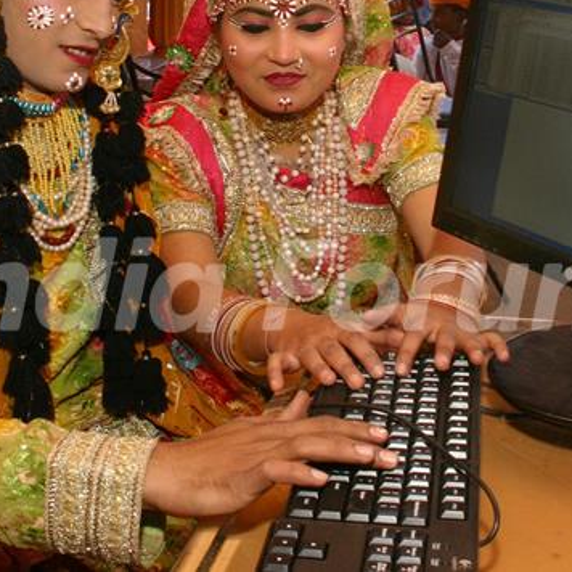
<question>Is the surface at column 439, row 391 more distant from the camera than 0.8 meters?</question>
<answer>Yes</answer>
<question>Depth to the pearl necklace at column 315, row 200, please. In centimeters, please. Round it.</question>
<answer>203</answer>
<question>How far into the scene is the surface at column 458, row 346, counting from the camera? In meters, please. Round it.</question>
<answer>1.63</answer>
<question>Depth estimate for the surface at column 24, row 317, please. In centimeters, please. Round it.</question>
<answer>173</answer>
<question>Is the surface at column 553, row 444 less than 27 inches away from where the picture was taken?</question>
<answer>No</answer>
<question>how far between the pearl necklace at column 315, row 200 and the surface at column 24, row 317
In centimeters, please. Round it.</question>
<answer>43</answer>
